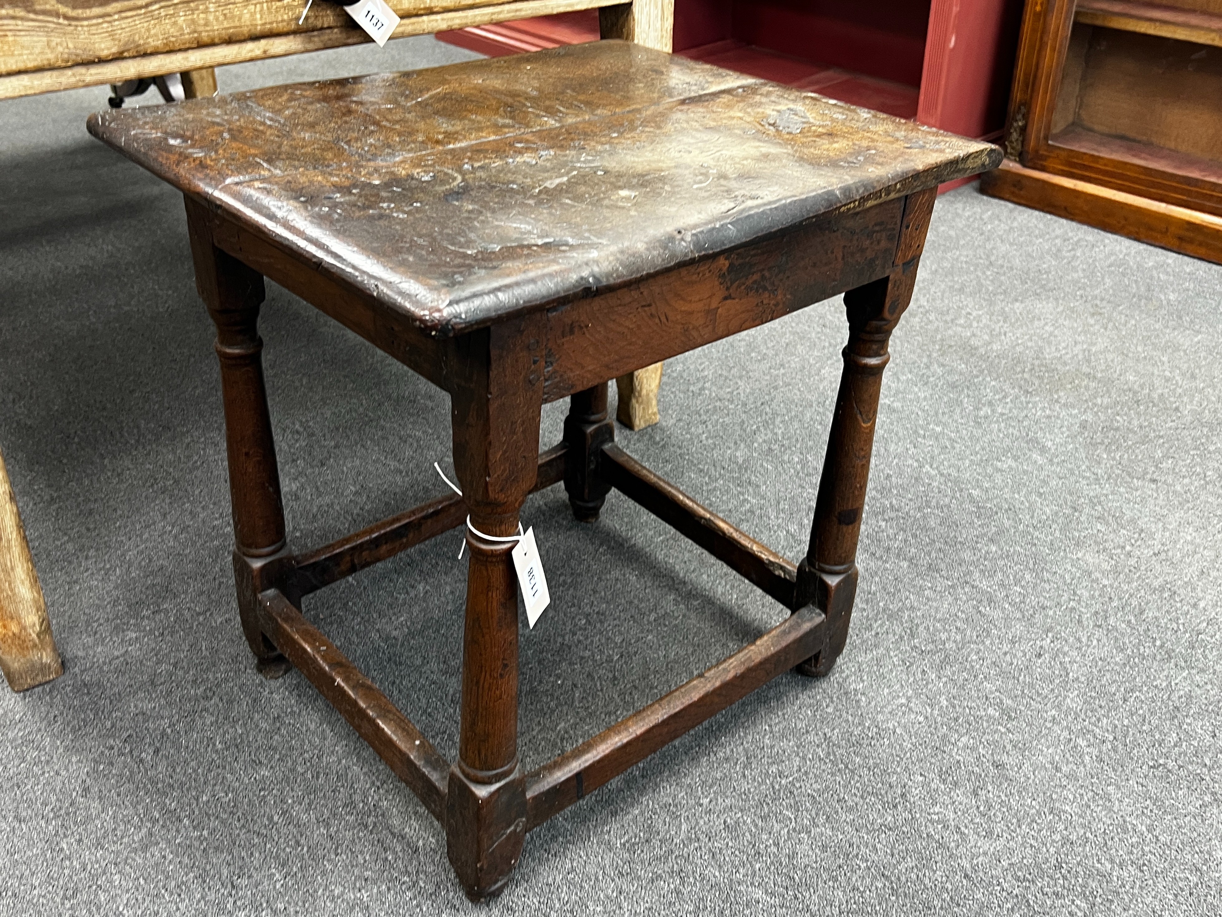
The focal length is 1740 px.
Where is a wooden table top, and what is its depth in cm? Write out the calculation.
Location: (528, 170)
Opposite edges: (94, 133), (998, 158)
Apparent span = sqrt((998 - 94)^2 + (158 - 133)^2) = 904 px
Physical span ≈ 71.3 cm
Depth = focal length * physical span / apparent span = 1740 * 71.3 / 904 = 137.2 cm
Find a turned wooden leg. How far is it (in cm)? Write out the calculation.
Location: (490, 598)
Opposite edges: (480, 896), (500, 329)
Apparent span = sqrt((500 - 480)^2 + (896 - 329)^2) = 567 px
Physical span ≈ 43.2 cm
Depth = focal length * physical span / apparent span = 1740 * 43.2 / 567 = 132.6 cm
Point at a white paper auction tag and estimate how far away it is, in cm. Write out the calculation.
Location: (531, 576)
Opposite edges: (527, 530), (533, 626)
Apparent span = sqrt((533 - 527)^2 + (626 - 530)^2) = 96 px
Physical span ≈ 7.4 cm
Depth = focal length * physical span / apparent span = 1740 * 7.4 / 96 = 134.1 cm
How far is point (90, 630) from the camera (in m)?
1.739
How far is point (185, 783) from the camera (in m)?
1.546
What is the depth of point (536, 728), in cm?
161.9
